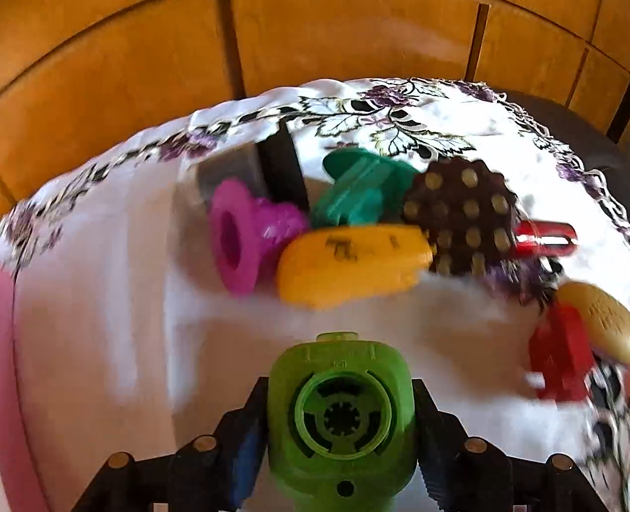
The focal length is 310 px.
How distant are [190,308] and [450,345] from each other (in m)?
0.126

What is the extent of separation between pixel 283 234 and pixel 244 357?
0.056 m

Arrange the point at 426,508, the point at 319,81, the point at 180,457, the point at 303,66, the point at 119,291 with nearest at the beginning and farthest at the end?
the point at 180,457 < the point at 426,508 < the point at 119,291 < the point at 319,81 < the point at 303,66

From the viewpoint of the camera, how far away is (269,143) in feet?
0.497

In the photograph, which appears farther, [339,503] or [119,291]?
[119,291]

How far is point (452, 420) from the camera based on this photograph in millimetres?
73

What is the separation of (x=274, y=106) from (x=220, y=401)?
0.270 meters

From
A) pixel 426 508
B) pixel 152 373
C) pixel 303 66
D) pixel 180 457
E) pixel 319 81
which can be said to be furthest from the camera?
pixel 303 66

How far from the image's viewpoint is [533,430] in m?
0.093

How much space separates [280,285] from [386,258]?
0.154 feet

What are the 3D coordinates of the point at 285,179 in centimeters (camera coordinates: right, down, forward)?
(-1.5, -3.9, 15.0)

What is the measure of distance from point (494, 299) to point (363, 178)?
0.093m

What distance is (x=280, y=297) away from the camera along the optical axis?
146 mm

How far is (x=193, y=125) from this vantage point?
27.2cm

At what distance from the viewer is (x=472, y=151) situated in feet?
0.752

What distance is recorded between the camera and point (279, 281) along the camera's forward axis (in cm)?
13.2

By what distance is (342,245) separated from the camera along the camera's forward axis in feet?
0.422

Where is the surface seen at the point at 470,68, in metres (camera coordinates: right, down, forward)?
(0.250, -0.336, 0.401)

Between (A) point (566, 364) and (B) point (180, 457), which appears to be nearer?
(B) point (180, 457)

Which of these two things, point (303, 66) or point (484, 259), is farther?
point (303, 66)

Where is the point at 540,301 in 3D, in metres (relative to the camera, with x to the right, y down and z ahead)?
(0.125, 0.020, 0.135)

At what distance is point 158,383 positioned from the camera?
0.383 ft

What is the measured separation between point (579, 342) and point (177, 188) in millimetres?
254
